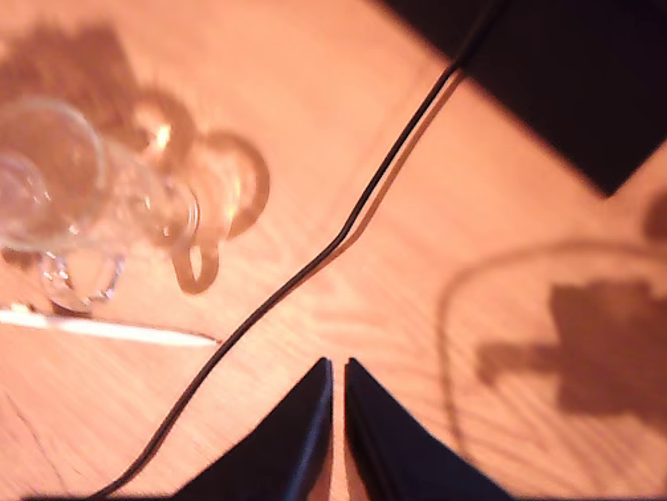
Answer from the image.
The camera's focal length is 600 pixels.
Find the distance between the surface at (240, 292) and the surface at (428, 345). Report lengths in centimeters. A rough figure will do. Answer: 11 centimeters
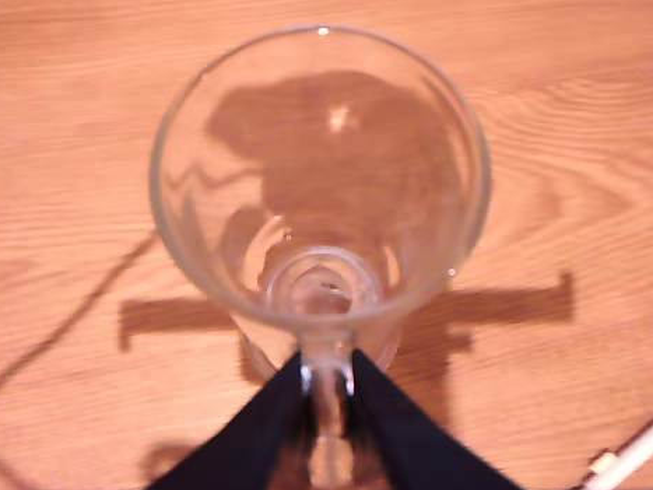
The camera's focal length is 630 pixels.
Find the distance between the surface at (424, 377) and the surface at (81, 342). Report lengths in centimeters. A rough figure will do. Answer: 15 centimeters
